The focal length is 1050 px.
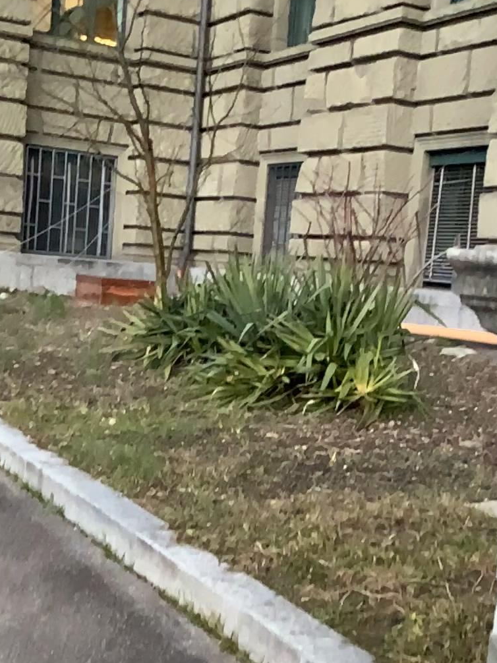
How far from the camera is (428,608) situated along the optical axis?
2.63 meters

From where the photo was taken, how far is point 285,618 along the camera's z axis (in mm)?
2630

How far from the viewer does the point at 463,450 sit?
437cm

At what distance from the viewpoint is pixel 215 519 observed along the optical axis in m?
3.45

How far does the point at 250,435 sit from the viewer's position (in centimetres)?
479

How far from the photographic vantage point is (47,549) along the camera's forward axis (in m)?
3.44

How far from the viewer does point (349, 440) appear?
4595 millimetres

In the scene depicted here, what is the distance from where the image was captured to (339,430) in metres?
4.85
